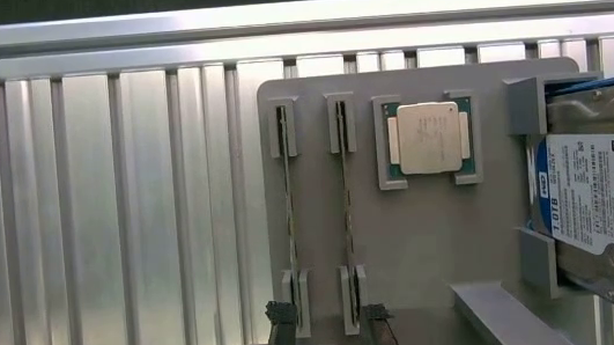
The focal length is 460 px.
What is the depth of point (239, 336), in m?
0.306
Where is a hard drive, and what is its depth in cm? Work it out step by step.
Pixel: (603, 170)
Edge pixels: (601, 81), (601, 295)
Apparent size = 295 - 81 = 214 px
Actual size: about 10.3 cm
Distance from the camera = focal length * actual size / apparent size = 460 * 10.3 / 214 = 22.1 cm
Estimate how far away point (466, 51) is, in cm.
30.2
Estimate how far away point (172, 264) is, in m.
0.306
